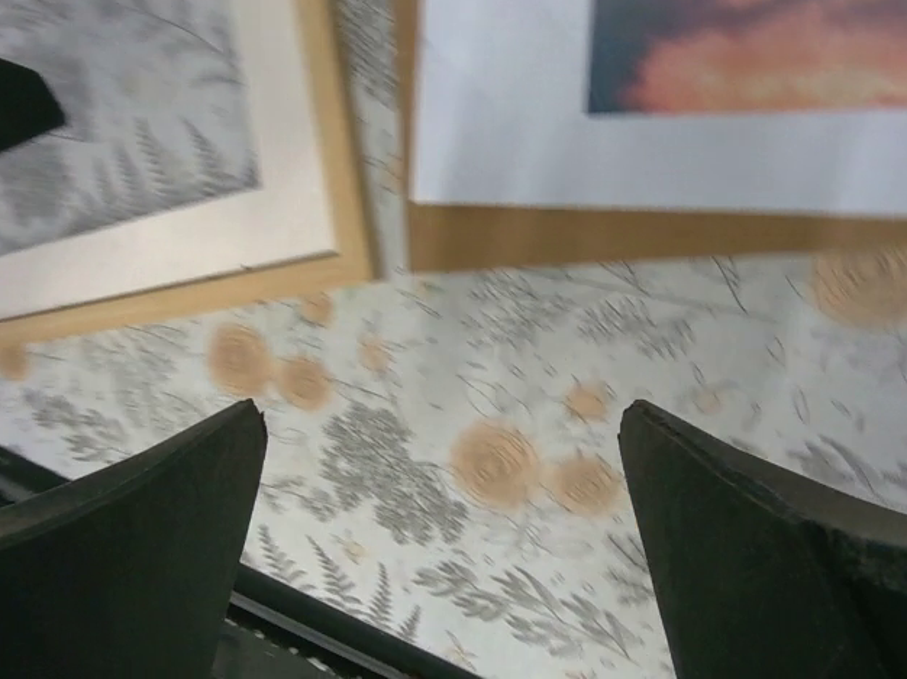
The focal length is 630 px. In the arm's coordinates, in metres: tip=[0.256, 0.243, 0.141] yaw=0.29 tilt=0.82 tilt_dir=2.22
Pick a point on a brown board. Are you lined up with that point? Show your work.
Brown board: at (465, 238)
Going straight down, the gripper lands at: (551, 345)
Gap right in the image ≈ -0.038 m
Gap up in the image ≈ 0.048 m
Image right, in the arm's axes = (cos(yaw), sin(yaw)) = (cos(0.29), sin(0.29)) = (0.958, 0.286)
Image up, in the arm's axes = (-sin(yaw), cos(yaw)) = (-0.286, 0.958)
Move = gap right × image right + gap up × image up = -0.038 × (0.958, 0.286) + 0.048 × (-0.286, 0.958) = (-0.050, 0.035) m
Target = tip + move = (0.256, 0.243) + (-0.050, 0.035) = (0.206, 0.278) m
Distance to move = √((-0.050)² + 0.035²) = 0.061 m
Lined up (within 0.02 m)? 0.061 ≥ 0.02, so no
